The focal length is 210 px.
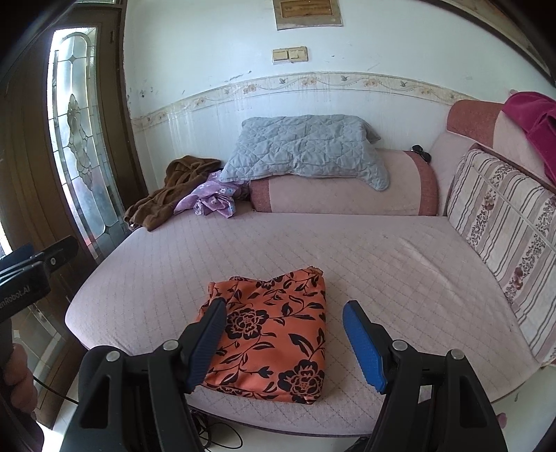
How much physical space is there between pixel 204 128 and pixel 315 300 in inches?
38.52

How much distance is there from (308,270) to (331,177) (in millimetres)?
403

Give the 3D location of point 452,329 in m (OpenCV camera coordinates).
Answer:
(0.347, 0.175, 0.309)

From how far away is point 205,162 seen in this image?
3.147 ft

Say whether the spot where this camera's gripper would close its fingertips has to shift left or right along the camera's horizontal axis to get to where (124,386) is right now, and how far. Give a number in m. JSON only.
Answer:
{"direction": "left", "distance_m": 0.066}

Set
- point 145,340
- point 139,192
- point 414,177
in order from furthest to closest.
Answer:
point 139,192, point 414,177, point 145,340

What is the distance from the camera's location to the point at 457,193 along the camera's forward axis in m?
0.571

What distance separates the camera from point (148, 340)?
34.8 cm

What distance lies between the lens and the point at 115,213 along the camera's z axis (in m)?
0.895

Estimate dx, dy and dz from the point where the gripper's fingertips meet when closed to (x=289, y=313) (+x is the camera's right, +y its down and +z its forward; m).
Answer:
(0.011, 0.080, 0.219)

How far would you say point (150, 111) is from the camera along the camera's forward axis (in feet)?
2.802

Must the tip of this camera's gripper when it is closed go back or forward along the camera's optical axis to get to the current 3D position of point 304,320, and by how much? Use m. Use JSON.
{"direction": "forward", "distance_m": 0.204}

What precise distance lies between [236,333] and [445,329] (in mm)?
404

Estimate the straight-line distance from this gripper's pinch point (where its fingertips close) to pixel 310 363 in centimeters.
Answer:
20.3

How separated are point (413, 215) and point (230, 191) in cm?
68.7

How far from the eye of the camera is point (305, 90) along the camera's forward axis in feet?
2.485

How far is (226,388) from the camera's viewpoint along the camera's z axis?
26.4 centimetres

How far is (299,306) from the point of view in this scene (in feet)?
1.190

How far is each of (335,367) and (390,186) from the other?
24.94 inches

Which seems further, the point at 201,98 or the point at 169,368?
the point at 201,98

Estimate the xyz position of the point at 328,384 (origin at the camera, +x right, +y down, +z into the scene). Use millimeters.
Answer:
(72, 224, 283)

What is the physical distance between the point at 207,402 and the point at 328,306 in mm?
296

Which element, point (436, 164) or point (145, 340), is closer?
point (145, 340)

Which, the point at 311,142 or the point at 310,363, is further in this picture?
the point at 311,142

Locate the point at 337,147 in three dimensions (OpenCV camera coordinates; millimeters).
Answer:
(184, -322, 649)

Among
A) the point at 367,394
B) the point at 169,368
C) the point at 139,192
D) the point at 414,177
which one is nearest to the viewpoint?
the point at 169,368

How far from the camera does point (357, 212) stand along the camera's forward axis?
73.6cm
